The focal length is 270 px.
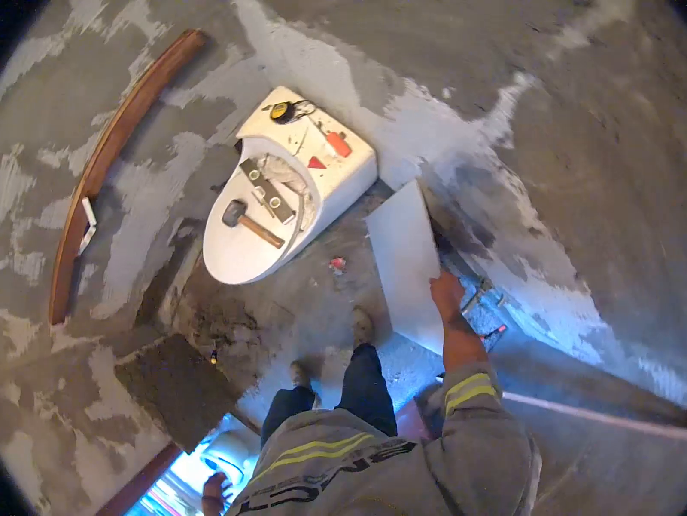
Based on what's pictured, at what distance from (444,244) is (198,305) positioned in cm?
135.4

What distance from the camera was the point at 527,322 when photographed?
0.897m

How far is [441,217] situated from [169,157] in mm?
1108

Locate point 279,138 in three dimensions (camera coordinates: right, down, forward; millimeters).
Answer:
(-209, -384, 773)

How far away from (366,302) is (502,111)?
43.72 inches

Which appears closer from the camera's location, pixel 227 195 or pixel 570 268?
pixel 570 268

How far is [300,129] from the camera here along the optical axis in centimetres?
76.3

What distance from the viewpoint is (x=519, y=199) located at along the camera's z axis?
42.8cm

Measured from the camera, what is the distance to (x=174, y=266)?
136.1cm

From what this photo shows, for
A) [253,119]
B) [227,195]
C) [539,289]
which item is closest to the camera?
[539,289]

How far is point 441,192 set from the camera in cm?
73.5

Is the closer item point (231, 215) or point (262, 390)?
point (231, 215)

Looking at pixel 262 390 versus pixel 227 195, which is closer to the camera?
pixel 227 195

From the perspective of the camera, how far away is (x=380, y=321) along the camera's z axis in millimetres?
1298

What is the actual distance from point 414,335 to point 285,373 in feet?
2.485

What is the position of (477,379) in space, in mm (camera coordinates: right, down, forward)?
(197, 179, 324)

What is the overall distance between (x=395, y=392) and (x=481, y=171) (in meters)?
1.232

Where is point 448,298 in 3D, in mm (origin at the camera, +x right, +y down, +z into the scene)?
(240, 92, 568)

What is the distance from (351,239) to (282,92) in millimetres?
781

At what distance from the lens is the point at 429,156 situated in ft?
1.994

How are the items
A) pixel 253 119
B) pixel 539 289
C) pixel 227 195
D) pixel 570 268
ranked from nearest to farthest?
pixel 570 268 < pixel 539 289 < pixel 253 119 < pixel 227 195

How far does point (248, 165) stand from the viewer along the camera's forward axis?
893mm

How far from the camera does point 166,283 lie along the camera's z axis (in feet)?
4.284
